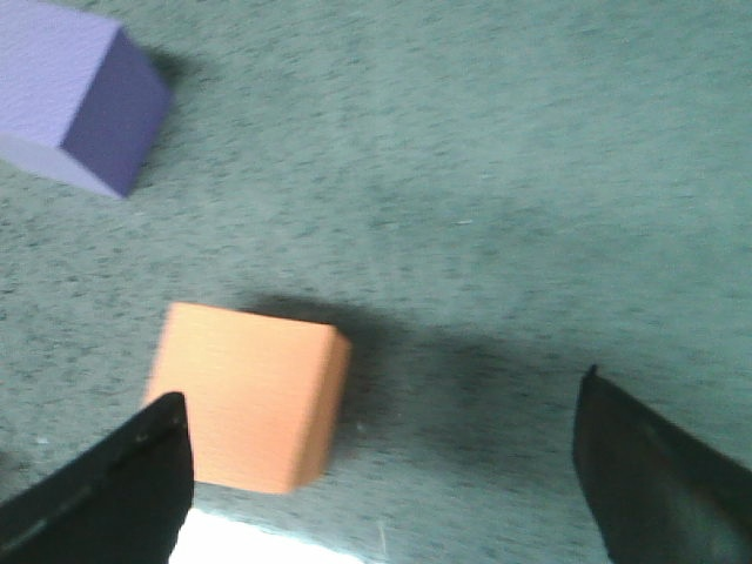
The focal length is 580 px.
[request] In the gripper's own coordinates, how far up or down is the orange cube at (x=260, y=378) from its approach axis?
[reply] down by 3.7 centimeters
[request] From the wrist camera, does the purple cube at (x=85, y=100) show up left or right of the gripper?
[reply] left
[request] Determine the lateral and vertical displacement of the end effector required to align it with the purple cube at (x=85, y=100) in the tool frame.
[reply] left by 12.0 centimeters / up by 5.2 centimeters
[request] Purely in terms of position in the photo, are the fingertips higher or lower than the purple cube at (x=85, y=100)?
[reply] lower
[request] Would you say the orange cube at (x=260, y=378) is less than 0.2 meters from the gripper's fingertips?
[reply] yes
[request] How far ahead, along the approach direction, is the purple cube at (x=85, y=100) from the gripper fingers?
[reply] 14.6 centimeters
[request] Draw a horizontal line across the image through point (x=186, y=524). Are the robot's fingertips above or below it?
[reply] above
